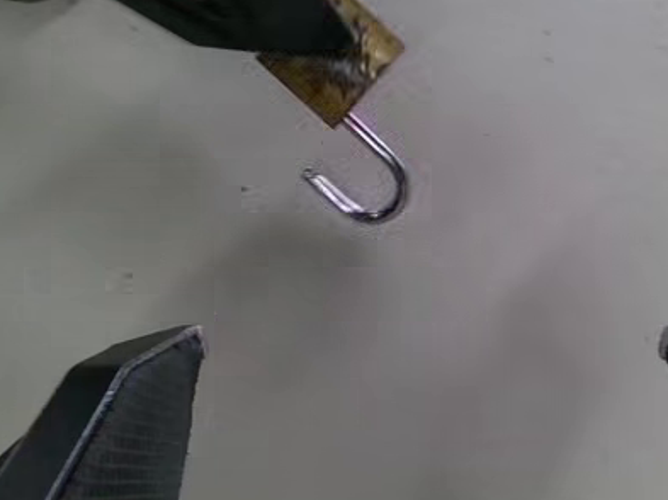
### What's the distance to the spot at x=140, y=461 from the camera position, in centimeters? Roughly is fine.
8 centimetres

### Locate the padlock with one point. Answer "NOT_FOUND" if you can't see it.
x=332, y=63

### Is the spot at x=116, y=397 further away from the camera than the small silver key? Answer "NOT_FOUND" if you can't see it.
NOT_FOUND

